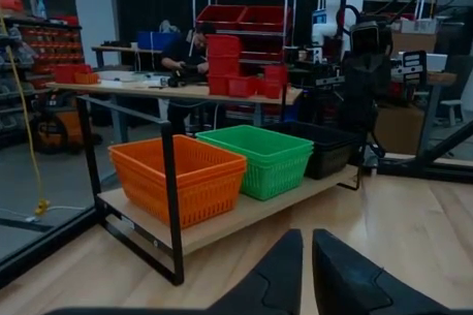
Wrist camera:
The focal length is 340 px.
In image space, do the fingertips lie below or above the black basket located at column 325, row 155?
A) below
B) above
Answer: A) below
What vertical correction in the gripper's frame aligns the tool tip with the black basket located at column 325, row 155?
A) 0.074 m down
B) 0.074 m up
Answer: A) 0.074 m down
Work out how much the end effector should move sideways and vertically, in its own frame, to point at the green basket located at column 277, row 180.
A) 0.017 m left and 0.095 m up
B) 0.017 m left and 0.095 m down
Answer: B) 0.017 m left and 0.095 m down
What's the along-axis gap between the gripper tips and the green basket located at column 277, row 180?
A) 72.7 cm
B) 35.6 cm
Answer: B) 35.6 cm
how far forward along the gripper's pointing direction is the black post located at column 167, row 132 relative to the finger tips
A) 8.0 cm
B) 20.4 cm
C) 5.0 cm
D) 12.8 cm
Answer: B) 20.4 cm
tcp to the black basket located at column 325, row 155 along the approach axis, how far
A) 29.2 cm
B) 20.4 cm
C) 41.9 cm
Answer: C) 41.9 cm
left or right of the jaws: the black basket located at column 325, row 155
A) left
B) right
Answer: B) right
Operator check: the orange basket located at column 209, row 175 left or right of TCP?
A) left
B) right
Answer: A) left
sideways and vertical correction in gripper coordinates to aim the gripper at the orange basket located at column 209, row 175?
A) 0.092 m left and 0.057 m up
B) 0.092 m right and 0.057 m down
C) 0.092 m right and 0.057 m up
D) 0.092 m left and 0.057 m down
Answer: D) 0.092 m left and 0.057 m down
